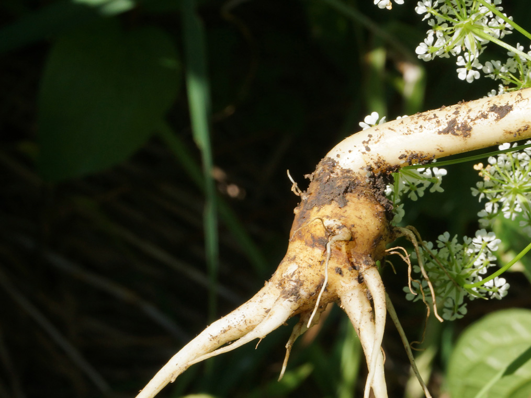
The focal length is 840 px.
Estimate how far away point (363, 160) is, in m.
0.129
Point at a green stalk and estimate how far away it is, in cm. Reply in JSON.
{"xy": [521, 54], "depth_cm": 12.3}
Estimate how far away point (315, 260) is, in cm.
13.0
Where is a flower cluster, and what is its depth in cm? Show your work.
Location: (459, 272)
Edge pixels: (409, 299), (498, 239)
Apparent size = √((498 - 409)² + (299 - 239)²) = 107 px
Actual size ≈ 1.7 cm
Depth = focal length × actual size / apparent size = 840 × 1.7 / 107 = 13.3 cm
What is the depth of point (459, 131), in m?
0.124
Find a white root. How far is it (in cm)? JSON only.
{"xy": [374, 362], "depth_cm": 12.9}
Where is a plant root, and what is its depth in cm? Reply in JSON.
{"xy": [304, 293], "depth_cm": 13.1}
